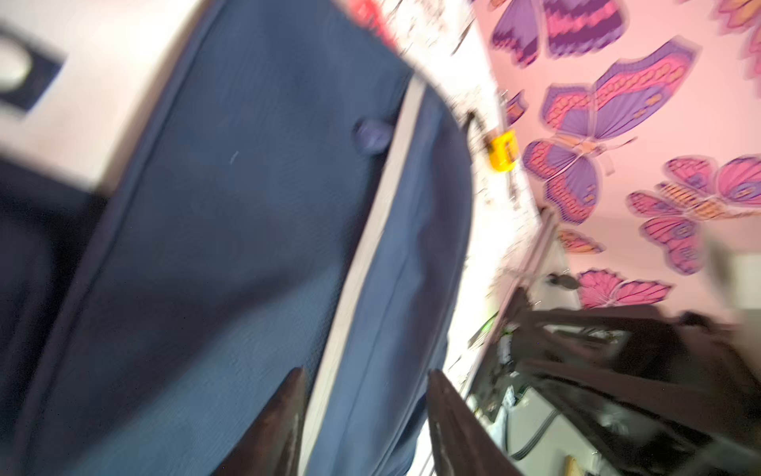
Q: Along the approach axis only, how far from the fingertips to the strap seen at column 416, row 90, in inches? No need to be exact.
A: ~4 inches
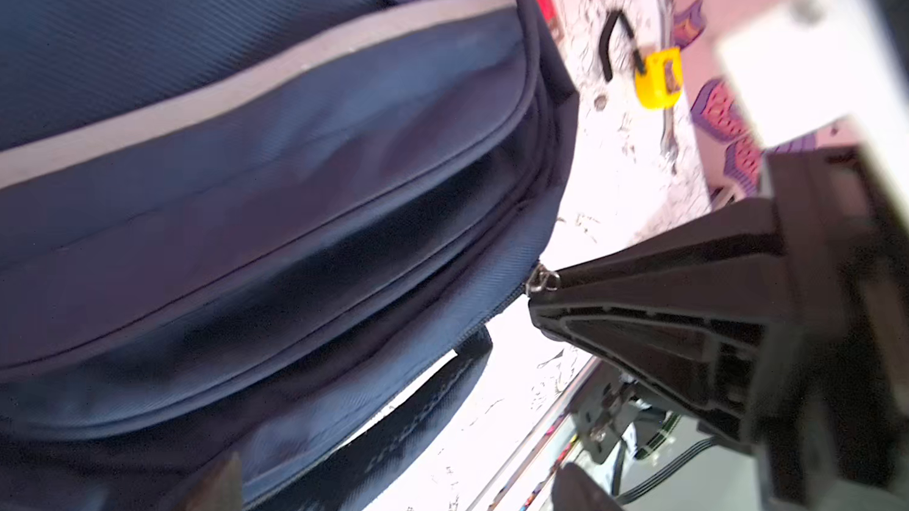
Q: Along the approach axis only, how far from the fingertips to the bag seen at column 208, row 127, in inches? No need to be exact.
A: ~3 inches
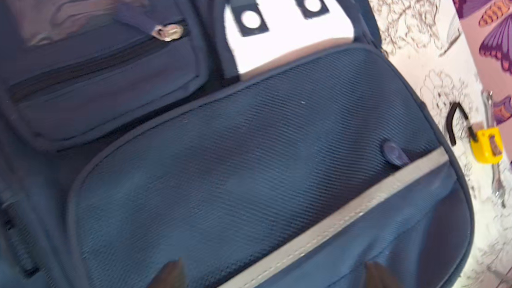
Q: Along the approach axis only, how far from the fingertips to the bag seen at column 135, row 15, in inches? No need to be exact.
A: ~6 inches
